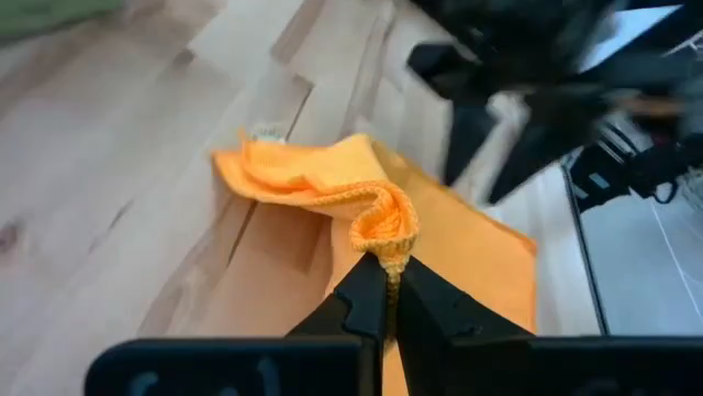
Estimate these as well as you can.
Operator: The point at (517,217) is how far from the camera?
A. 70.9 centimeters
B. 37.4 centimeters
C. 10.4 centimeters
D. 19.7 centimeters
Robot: B
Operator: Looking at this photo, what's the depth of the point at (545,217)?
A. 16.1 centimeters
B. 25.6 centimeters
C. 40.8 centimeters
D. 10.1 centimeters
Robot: C
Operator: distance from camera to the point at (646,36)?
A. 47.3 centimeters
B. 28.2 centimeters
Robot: A
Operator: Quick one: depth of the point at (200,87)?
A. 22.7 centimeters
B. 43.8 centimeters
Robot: A
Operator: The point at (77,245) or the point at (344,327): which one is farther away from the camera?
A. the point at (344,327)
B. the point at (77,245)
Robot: B
